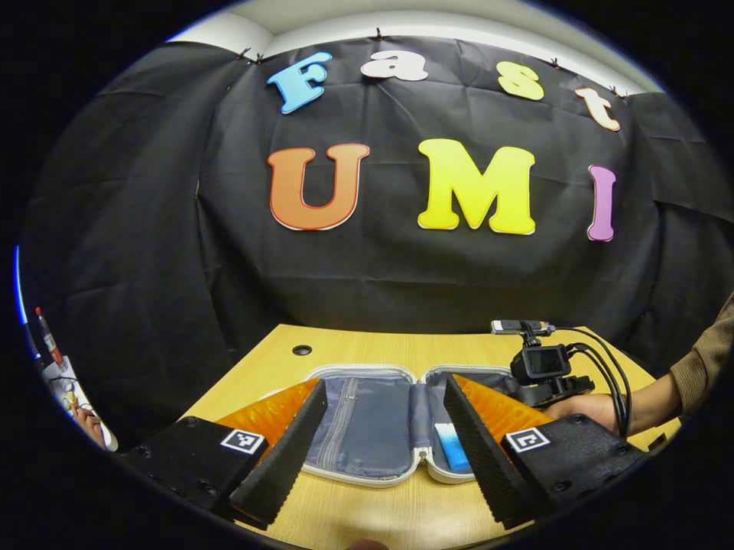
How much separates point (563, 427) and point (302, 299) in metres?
0.740

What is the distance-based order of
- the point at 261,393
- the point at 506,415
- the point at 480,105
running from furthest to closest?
the point at 480,105 > the point at 261,393 > the point at 506,415

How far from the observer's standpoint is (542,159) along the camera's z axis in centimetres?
52.2

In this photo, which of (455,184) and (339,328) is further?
(339,328)

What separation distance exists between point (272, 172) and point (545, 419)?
862mm

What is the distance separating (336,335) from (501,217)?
24.07 inches

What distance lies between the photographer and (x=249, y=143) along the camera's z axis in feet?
2.152

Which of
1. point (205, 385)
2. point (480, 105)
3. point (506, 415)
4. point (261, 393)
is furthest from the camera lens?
point (205, 385)

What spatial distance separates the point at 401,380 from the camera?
16.75 inches

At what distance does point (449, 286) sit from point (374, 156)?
481 millimetres

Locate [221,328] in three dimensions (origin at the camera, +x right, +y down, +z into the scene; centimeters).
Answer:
(-53.9, 21.5, 76.6)

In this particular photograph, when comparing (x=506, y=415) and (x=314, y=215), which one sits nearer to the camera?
(x=506, y=415)

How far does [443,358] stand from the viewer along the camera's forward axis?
557 millimetres

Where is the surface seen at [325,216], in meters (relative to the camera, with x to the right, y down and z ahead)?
(-0.123, -0.192, 0.686)

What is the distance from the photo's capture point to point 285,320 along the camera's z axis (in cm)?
78.0

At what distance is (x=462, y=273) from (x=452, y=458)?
529 mm

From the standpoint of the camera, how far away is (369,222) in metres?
0.670

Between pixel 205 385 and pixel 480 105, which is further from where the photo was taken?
pixel 205 385

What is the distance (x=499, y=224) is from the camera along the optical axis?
595mm

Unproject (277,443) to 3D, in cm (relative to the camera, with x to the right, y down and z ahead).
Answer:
(-3.9, 7.6, 7.1)

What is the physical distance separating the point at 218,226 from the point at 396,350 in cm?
71.1

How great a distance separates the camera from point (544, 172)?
0.531 meters

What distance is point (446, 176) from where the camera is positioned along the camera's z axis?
599 millimetres
